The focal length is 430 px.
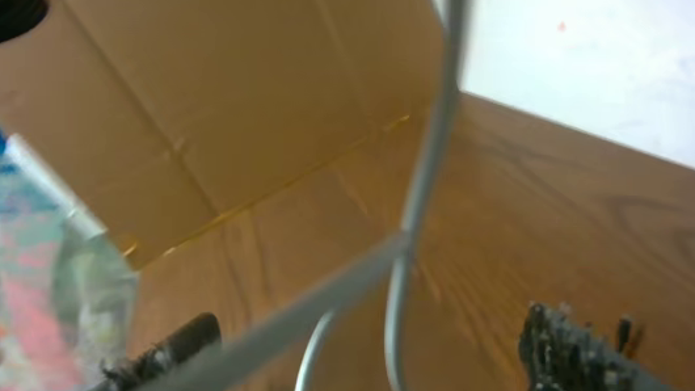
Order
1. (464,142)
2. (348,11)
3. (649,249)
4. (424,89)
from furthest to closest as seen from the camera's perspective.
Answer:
(424,89) → (348,11) → (464,142) → (649,249)

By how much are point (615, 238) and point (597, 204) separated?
0.064 m

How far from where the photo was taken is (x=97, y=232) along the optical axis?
89.5 centimetres

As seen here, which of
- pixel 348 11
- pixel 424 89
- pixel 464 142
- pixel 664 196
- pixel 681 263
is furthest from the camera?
pixel 424 89

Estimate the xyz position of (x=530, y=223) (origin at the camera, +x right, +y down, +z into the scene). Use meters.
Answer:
(0.236, 0.036, 0.538)

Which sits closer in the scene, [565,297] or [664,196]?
[565,297]

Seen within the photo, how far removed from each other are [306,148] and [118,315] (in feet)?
1.881

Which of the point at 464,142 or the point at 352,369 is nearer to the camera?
the point at 352,369

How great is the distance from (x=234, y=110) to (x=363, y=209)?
13.20 inches

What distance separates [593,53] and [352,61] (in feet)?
1.492

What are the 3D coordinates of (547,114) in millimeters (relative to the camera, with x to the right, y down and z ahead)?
(338, -136, 704)

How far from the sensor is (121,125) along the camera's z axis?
80.4 centimetres

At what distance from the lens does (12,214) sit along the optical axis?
32.98 inches

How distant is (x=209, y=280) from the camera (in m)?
0.752

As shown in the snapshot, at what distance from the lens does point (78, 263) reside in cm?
91.1

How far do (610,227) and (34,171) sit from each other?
951 millimetres

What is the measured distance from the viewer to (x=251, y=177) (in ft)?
2.999

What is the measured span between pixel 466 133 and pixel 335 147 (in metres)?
0.287

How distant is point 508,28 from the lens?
68.6cm

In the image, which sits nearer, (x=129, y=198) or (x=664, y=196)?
(x=664, y=196)

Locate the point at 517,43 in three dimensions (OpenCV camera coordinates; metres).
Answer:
(0.278, -0.248, 0.684)

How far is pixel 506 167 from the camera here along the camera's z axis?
65.5cm

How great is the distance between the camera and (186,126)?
835mm
